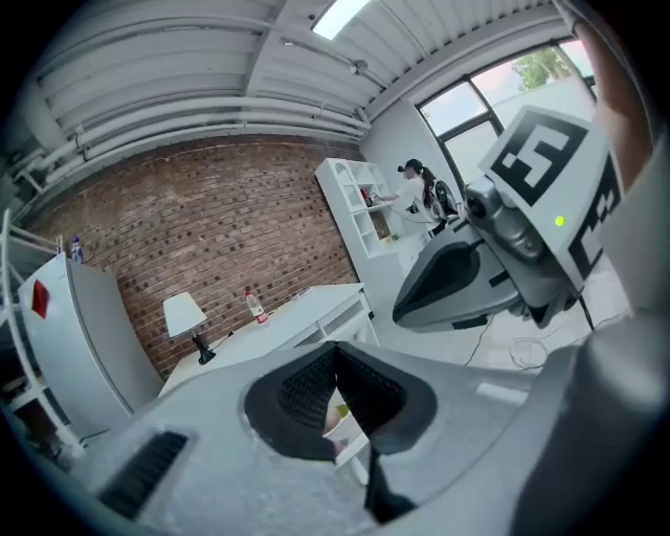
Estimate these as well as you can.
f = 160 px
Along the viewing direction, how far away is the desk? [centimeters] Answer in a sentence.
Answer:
The camera sees the desk at a depth of 90.1 centimetres.
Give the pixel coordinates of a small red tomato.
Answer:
I can't see the small red tomato here.
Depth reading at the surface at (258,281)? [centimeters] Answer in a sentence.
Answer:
Relative to the camera, the surface at (258,281) sits at a depth of 125.5 centimetres.
